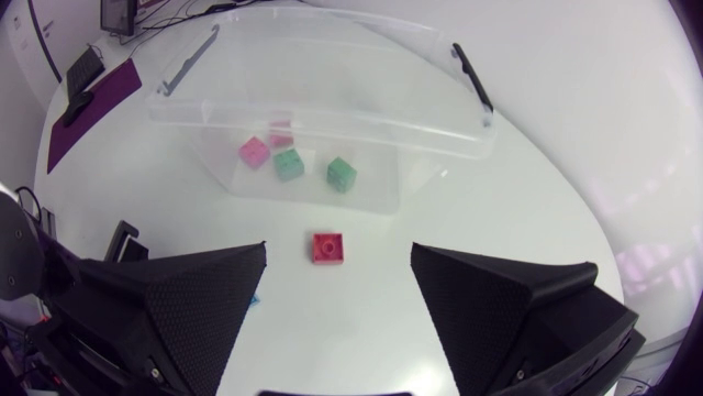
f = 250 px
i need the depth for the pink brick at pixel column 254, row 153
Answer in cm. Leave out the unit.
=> 21.4
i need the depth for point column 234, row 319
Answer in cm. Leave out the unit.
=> 8.1
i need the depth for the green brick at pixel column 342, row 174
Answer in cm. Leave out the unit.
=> 23.2
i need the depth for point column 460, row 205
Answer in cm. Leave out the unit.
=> 33.0
